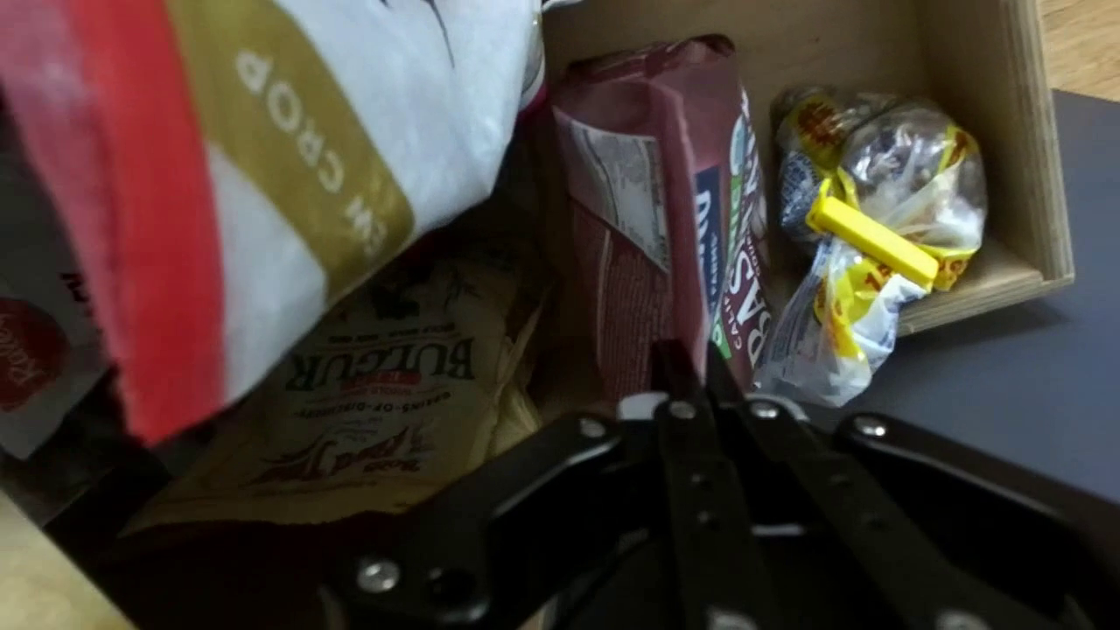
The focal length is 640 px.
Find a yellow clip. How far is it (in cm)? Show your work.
Pixel: (875, 244)
Edges: (815, 200), (931, 287)
Apparent size = √((931 - 815)² + (287 - 200)²) = 145 px
Actual size ≈ 5.6 cm
Depth = focal length · actual size / apparent size = 640 · 5.6 / 145 = 24.7 cm
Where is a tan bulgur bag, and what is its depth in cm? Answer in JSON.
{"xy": [385, 385], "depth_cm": 27.5}
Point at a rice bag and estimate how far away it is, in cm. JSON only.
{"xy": [664, 209], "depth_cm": 16.1}
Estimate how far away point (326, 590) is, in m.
0.080
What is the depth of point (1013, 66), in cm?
23.4
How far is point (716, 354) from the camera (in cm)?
15.7
